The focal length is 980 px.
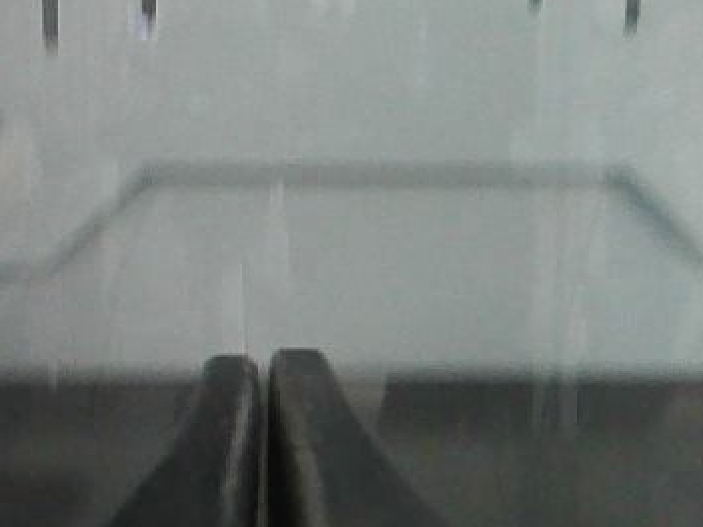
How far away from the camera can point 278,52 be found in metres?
0.993

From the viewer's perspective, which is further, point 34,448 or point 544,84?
point 544,84

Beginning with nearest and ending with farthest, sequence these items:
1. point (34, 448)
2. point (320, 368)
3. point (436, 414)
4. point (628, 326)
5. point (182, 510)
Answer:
point (182, 510), point (320, 368), point (34, 448), point (436, 414), point (628, 326)

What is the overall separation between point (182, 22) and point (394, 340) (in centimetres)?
41.4

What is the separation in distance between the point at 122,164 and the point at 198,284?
15.7cm

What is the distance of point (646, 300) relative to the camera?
3.695 ft

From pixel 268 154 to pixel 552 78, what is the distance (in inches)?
11.96

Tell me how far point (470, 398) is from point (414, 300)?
125 millimetres

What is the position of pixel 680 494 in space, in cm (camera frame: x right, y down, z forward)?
(26.6, 18.6, 86.4)

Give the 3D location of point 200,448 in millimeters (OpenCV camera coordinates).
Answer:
(-14, 17, 93)

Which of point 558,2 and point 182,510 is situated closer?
point 182,510

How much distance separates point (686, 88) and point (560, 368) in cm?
32.8

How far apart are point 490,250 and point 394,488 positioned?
101.5cm

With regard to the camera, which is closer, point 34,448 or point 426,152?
point 34,448

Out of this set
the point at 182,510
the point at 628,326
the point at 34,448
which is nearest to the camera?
the point at 182,510

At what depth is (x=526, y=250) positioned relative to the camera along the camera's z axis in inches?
43.17

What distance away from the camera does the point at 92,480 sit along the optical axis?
2.715 ft

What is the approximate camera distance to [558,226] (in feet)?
3.585

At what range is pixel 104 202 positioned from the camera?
39.91 inches

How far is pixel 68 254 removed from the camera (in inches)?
40.89

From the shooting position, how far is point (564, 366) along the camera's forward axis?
1133 mm

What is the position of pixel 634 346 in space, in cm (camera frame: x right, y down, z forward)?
(30.7, 8.9, 113.9)

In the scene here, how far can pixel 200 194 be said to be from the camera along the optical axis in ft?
3.418
